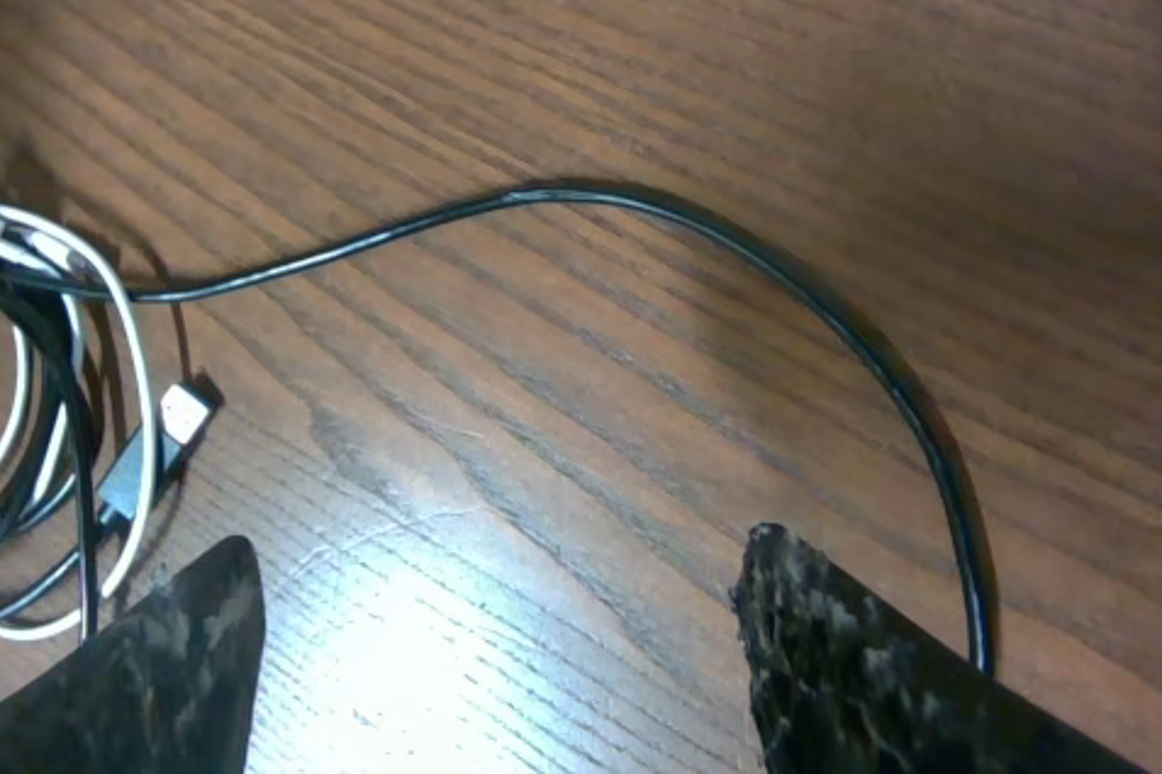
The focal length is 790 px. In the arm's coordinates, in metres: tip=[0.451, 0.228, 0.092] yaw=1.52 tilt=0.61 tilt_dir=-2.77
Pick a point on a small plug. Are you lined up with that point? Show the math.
Small plug: at (186, 410)
Where the gripper would land if lowered vertically: (597, 528)
Gap right in the image ~ -0.112 m
Gap up in the image ~ 0.027 m
Image right, in the arm's axes = (cos(yaw), sin(yaw)) = (cos(1.52), sin(1.52)) = (0.051, 0.999)
Image up, in the arm's axes = (-sin(yaw), cos(yaw)) = (-0.999, 0.051)
Move = gap right * image right + gap up * image up = -0.112 * (0.051, 0.999) + 0.027 * (-0.999, 0.051) = (-0.033, -0.111) m
Target = tip + move = (0.451, 0.228) + (-0.033, -0.111) = (0.418, 0.117) m
Length of the move = sqrt((-0.033)**2 + (-0.111)**2) = 0.116 m
Lined up (within 0.02 m)? 0.116 >= 0.02, so no
